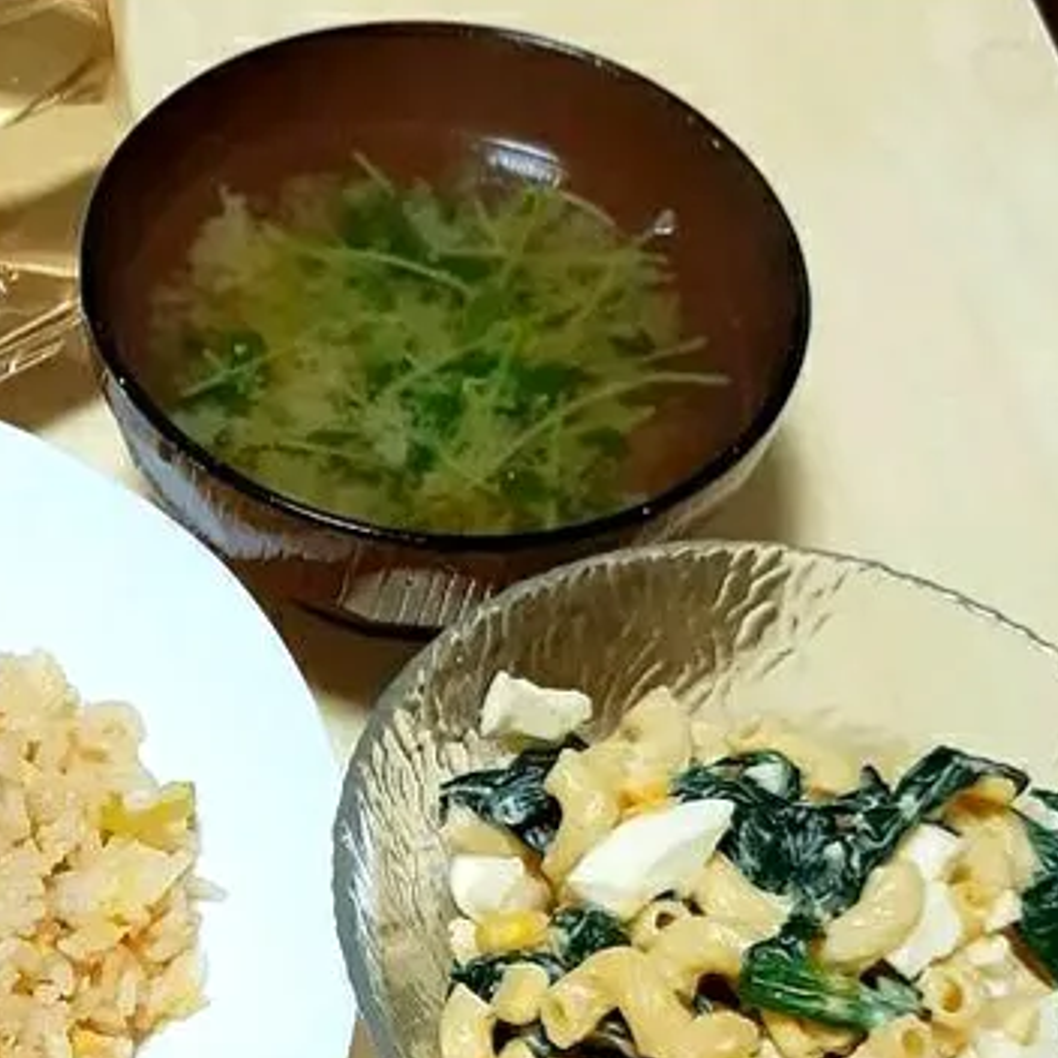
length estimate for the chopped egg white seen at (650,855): 2.8 centimetres.
